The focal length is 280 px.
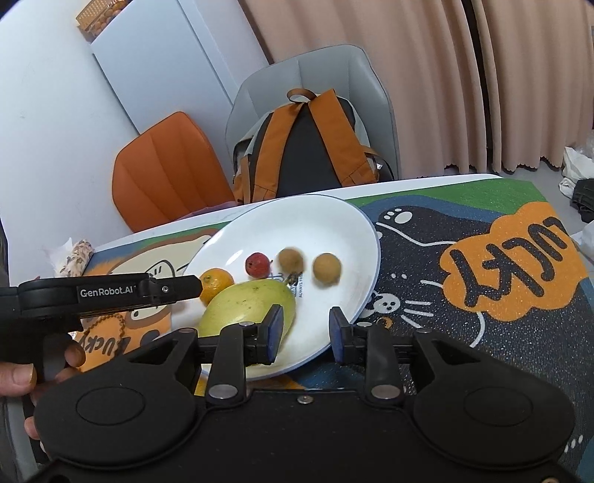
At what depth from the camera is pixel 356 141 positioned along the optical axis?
0.531 meters

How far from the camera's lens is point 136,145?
0.925m

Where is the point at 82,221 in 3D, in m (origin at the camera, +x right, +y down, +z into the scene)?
(-0.826, -0.085, 0.781)

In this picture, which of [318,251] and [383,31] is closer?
[318,251]

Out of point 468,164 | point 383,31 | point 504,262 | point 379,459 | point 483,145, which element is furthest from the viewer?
point 468,164

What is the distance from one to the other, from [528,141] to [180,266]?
5.477 ft

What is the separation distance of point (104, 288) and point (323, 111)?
55.7 centimetres

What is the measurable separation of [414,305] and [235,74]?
0.955 m

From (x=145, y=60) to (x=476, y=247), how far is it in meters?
1.176

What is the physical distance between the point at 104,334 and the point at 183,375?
39.3 centimetres

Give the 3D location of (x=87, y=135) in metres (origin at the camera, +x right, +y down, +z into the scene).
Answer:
(-0.872, -0.437, 0.783)

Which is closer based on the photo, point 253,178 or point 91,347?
point 91,347

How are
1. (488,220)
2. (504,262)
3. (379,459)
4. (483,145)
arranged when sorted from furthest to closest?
(483,145), (488,220), (504,262), (379,459)

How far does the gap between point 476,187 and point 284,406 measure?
0.311m

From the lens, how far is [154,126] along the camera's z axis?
3.020 ft

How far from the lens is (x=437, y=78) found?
1035 millimetres

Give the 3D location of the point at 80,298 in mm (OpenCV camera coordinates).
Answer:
(-117, 28, 107)

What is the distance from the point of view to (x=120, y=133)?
939 millimetres

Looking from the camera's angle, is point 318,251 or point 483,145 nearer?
point 318,251

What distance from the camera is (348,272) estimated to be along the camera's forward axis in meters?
0.237

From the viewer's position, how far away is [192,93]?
0.858m

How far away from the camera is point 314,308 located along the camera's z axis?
23.4 centimetres

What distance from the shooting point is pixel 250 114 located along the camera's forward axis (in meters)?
0.700
